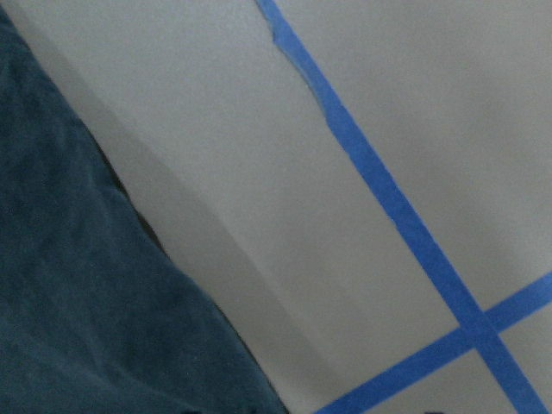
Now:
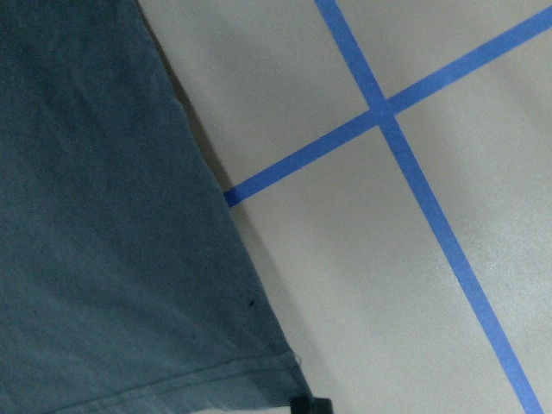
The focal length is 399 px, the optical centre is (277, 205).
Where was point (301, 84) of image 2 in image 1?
[357, 293]
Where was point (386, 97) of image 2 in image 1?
[484, 308]
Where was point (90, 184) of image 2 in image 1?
out of view
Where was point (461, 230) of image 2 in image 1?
out of view
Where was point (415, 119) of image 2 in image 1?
[529, 338]
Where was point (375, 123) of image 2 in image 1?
[470, 346]
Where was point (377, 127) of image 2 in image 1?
[474, 350]
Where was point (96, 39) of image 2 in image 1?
[69, 245]
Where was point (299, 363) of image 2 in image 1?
out of view
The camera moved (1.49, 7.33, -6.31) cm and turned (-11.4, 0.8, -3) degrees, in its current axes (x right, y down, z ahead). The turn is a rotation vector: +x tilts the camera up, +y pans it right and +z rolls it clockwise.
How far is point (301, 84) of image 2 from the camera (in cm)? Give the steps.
Match in image 1: (357, 293)
Lens distortion: small
Without the rotation = (357, 293) rotated by (11.4, -0.8, 3) degrees = (347, 216)
Disparity in y = 216 − 84 = 132 px
Pixels from centre = 216 − 205 = 11 px
Depth = (focal length × move down − pixels from centre × move ahead) / disparity = (399 × 7.33 − 11 × (-6.31)) / 132 = (2924.67 − (-69.41)) / 132 = 2994.08 / 132 = 22.7 cm
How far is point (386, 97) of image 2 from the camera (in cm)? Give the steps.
Match in image 1: (484, 308)
Lens distortion: small
Without the rotation = (484, 308) rotated by (11.4, -0.8, 3) degrees = (467, 236)
Disparity in y = 236 − 97 = 139 px
Pixels from centre = 236 − 205 = 31 px
Depth = (focal length × move down − pixels from centre × move ahead) / disparity = (399 × 7.33 − 31 × (-6.31)) / 139 = (2924.67 − (-195.61)) / 139 = 3120.28 / 139 = 22.4 cm
